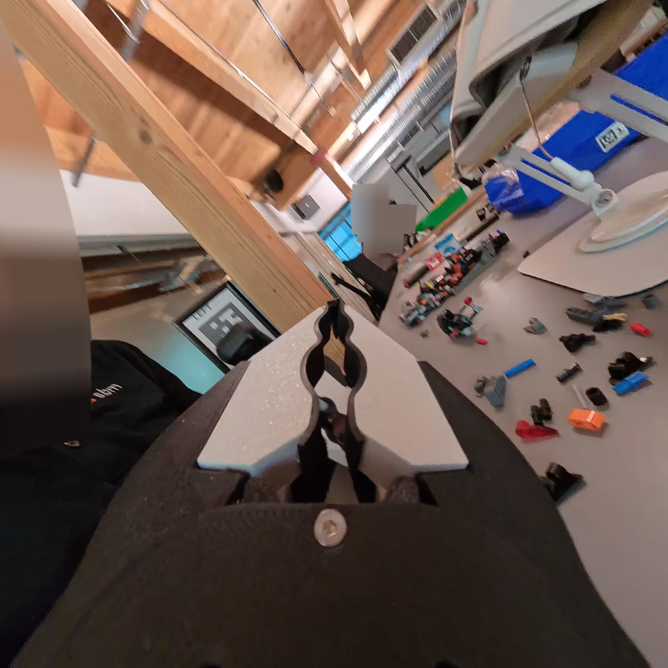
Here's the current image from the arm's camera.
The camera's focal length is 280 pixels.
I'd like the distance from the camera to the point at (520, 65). Roughly 196 millimeters from the viewpoint.
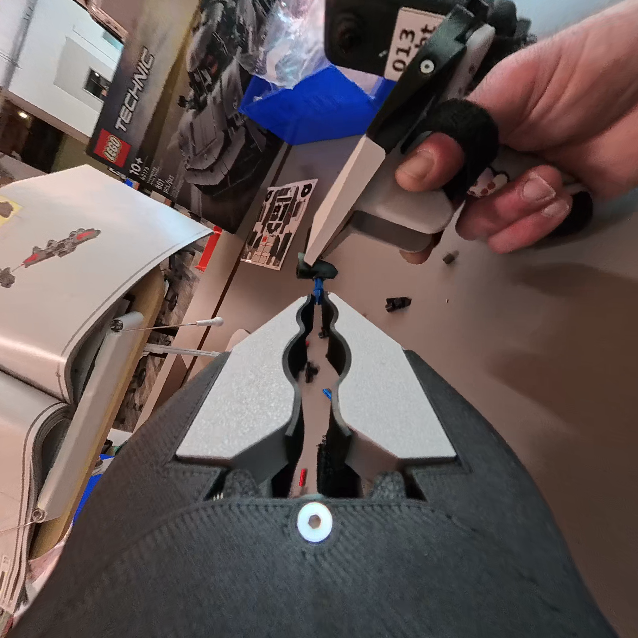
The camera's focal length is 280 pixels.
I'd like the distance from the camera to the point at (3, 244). Roughly 272 millimeters from the viewpoint.
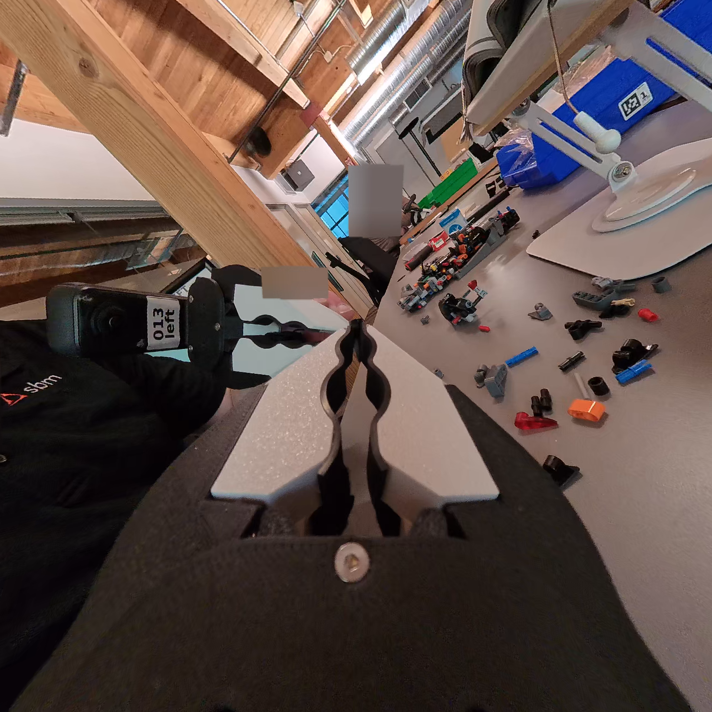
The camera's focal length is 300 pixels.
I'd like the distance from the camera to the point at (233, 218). Roughly 813 millimeters from the viewpoint.
